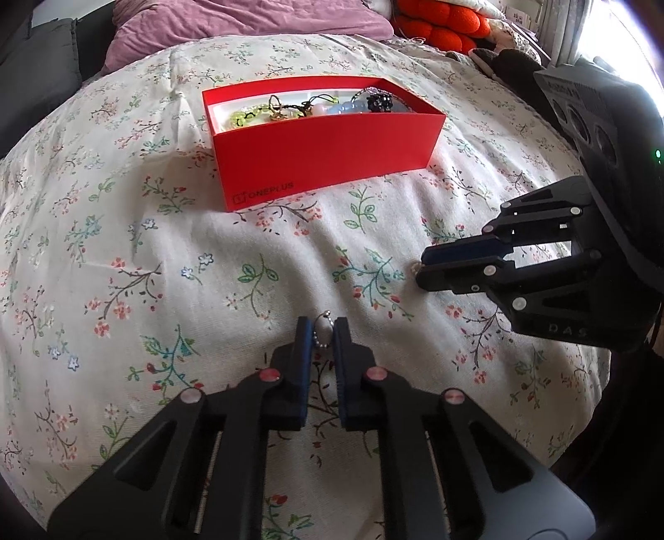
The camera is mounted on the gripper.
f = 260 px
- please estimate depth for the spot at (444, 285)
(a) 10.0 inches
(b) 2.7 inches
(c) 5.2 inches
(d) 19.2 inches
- (c)
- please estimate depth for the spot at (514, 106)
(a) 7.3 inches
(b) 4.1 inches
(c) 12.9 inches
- (c)
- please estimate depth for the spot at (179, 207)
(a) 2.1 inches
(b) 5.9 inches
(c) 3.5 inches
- (b)
